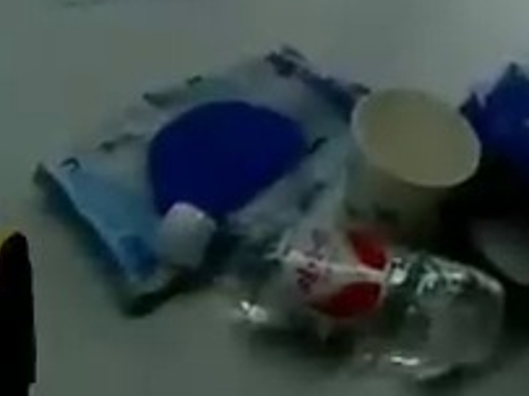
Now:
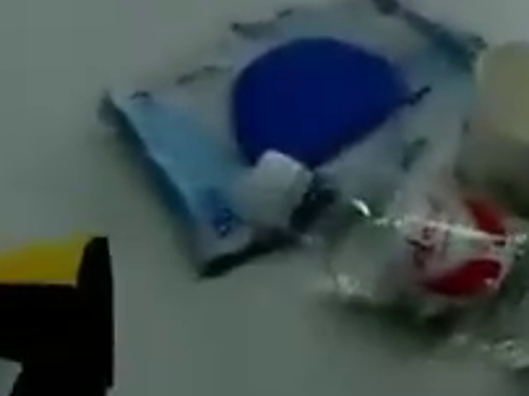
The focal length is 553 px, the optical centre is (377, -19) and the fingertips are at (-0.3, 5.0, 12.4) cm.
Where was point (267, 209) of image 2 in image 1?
[178, 252]
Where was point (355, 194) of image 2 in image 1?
[260, 235]
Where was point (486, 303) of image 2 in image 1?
[375, 321]
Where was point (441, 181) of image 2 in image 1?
[333, 217]
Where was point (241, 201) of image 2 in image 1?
[157, 246]
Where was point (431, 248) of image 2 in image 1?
[315, 275]
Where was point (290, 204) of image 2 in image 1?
[198, 246]
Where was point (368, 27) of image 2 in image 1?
[269, 88]
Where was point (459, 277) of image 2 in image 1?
[344, 299]
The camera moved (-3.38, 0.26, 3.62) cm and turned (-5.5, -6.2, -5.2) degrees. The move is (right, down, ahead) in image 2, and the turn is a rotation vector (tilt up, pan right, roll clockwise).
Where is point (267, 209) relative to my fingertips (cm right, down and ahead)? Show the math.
In image 1: (178, 252)
Lens distortion: too large to triangulate
Depth by eye ≈ 22.9 cm
Right of the camera ≈ -4.9 cm
Down from the camera ≈ 10.2 cm
Offset = (right, down, depth) - fingertips = (-4.9, 10.2, 22.9) - (-0.3, 5.0, 12.4) = (-4.6, 5.2, 10.5) cm
Is that point where the fingertips would close? no
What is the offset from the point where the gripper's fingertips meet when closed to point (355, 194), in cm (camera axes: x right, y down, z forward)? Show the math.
In image 1: (260, 235)
Lens distortion: too large to triangulate
Depth by eye ≈ 24.0 cm
Right of the camera ≈ -1.0 cm
Down from the camera ≈ 9.7 cm
Offset = (right, down, depth) - fingertips = (-1.0, 9.7, 24.0) - (-0.3, 5.0, 12.4) = (-0.7, 4.7, 11.6) cm
Is that point where the fingertips would close? no
